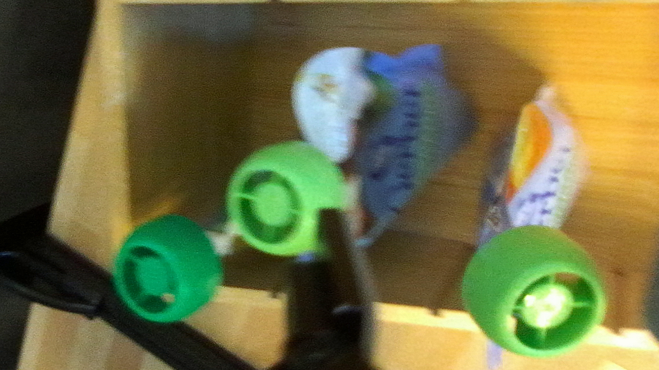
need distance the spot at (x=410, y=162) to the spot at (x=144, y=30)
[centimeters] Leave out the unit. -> 11.4
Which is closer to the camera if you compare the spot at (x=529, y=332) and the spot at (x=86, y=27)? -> spot at (x=529, y=332)
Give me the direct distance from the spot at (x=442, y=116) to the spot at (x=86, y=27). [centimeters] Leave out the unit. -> 43.6
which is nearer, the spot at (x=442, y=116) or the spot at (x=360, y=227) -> spot at (x=360, y=227)
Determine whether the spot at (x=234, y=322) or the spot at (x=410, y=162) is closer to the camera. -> spot at (x=410, y=162)
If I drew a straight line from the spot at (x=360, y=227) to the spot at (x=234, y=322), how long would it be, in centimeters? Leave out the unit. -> 20.6
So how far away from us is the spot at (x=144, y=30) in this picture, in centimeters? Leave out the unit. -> 25.8
